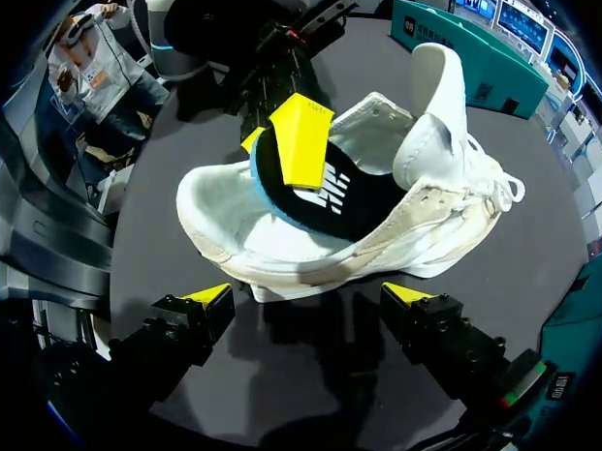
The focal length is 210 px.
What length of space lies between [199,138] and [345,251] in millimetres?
283

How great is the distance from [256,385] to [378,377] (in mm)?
112

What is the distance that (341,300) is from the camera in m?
0.169

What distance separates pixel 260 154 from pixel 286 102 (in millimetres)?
27

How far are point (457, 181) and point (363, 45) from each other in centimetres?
48.5

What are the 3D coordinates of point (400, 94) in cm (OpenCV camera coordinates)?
(16.0, -20.9, 25.2)

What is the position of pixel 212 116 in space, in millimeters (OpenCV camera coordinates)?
(-146, -176, 280)

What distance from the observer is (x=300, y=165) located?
0.278ft

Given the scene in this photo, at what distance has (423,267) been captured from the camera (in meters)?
0.141

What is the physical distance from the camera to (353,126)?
0.104m

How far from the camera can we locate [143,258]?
207 millimetres

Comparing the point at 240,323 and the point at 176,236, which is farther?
the point at 176,236

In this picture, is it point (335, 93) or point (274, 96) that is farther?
point (335, 93)

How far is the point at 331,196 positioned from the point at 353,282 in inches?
3.82

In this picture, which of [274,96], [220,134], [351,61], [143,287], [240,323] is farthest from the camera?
[351,61]

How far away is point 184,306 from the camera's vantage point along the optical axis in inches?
2.73

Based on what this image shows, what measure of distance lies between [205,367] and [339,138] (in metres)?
0.237

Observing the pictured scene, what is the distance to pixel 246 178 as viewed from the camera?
11.6cm

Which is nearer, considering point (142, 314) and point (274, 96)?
point (274, 96)

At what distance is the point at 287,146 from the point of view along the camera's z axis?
83mm

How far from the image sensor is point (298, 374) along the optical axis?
0.490ft

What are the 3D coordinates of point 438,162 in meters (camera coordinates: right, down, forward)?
(0.055, -0.025, 0.066)

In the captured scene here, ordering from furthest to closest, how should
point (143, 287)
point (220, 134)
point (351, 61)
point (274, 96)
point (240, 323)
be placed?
point (351, 61) → point (220, 134) → point (143, 287) → point (240, 323) → point (274, 96)
